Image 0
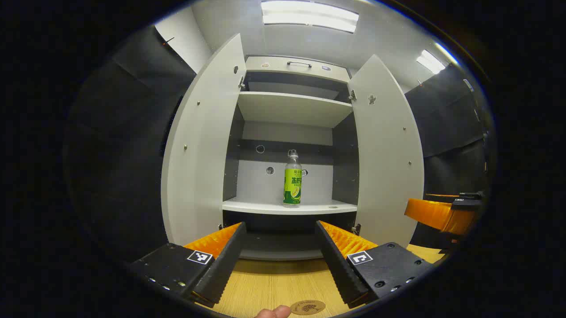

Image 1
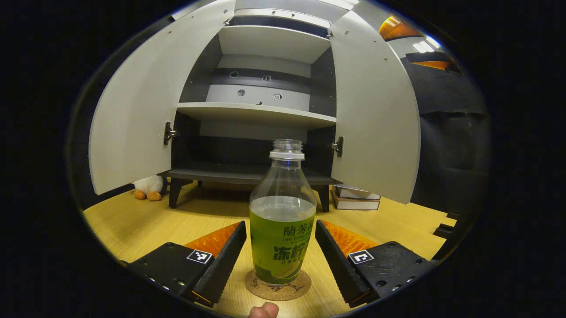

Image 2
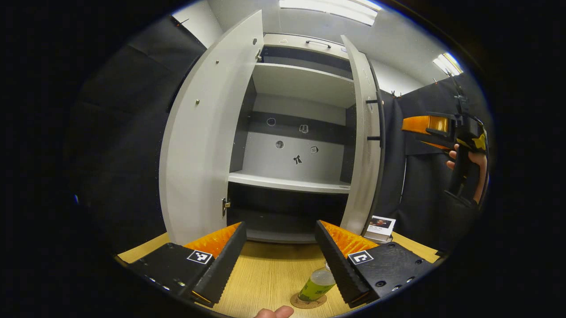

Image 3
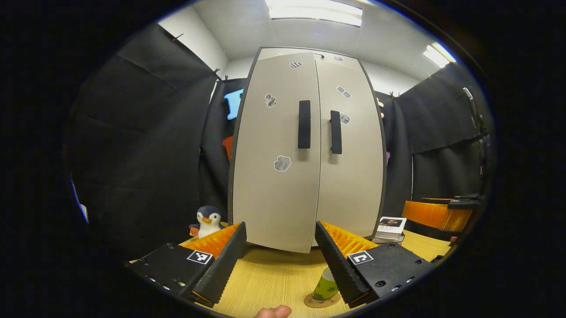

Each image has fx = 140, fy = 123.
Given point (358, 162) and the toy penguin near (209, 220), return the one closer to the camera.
point (358, 162)
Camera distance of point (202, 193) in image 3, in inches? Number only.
40.9
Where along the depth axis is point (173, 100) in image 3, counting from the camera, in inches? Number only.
25.0
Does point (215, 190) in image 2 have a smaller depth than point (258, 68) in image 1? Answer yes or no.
yes
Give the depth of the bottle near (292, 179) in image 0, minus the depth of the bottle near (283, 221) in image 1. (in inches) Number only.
13.5
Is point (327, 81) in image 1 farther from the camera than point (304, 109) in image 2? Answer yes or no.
no
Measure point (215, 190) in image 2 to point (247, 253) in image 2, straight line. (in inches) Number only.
13.0
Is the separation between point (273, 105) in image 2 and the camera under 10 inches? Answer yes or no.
no
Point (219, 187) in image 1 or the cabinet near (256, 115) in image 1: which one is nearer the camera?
cabinet near (256, 115) in image 1
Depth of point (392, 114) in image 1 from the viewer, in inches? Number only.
7.6
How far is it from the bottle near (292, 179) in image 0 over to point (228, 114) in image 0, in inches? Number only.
11.6
